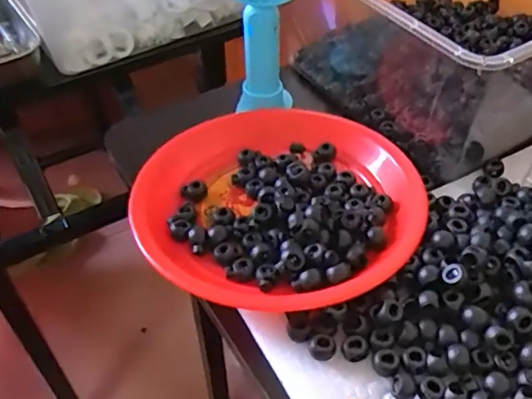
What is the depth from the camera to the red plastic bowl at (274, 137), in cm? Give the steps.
Edges: (127, 209), (428, 209)
Physical span parallel to the image plane ≈ 24.6 cm
Apparent span = 428 − 127 = 301 px
Focal length ≈ 560 px
Distance from the camera = focal length × physical span ÷ apparent span = 560 × 24.6 ÷ 301 = 45.8 cm
